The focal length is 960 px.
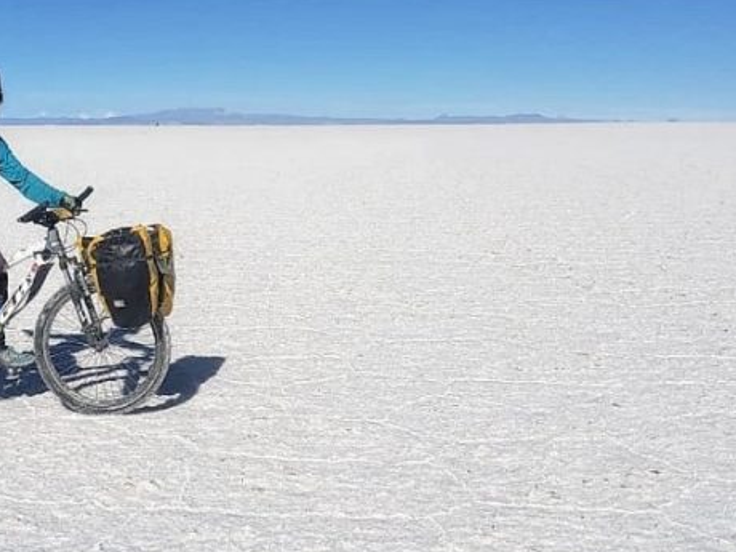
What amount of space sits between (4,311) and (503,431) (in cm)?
296

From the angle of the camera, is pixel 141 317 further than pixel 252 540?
Yes

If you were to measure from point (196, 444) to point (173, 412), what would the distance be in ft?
1.97

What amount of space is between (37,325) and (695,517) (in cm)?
355

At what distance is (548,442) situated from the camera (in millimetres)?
5487

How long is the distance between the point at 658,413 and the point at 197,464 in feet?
9.25

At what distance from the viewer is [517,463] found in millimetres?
5152

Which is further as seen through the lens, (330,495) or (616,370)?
(616,370)

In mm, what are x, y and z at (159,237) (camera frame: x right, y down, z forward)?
(-1152, -209, 5180)

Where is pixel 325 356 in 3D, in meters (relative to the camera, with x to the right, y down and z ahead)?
(-0.33, 0.59, 7.22)

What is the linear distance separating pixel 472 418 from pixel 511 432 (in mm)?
305

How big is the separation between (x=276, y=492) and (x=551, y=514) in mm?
1261

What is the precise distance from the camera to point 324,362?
23.1ft

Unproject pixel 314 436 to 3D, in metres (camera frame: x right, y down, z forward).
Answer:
(-0.31, 0.90, 5.48)

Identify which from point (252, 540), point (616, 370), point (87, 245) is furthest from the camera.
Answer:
point (616, 370)

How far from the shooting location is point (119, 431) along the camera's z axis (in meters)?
5.38

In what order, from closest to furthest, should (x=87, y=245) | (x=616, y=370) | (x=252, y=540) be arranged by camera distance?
(x=252, y=540)
(x=87, y=245)
(x=616, y=370)

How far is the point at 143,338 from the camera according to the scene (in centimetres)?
613

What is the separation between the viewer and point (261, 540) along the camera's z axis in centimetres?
413

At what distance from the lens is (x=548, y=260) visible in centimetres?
1160

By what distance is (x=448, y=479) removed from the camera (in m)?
4.90

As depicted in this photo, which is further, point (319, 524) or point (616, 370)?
point (616, 370)

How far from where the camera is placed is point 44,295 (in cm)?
981
